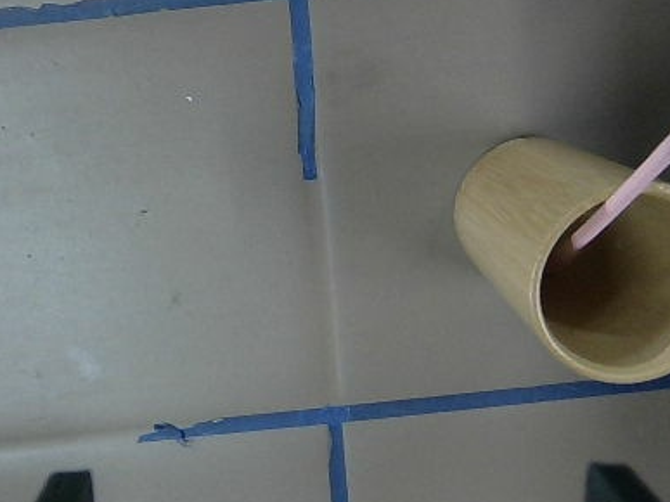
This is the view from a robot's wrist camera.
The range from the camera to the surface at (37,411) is 45 centimeters.
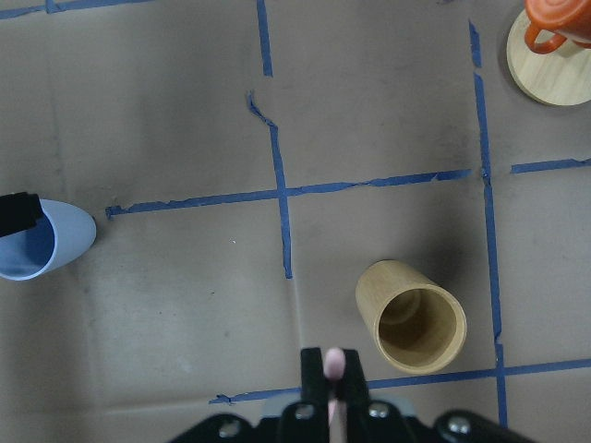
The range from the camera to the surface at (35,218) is 34 centimeters.
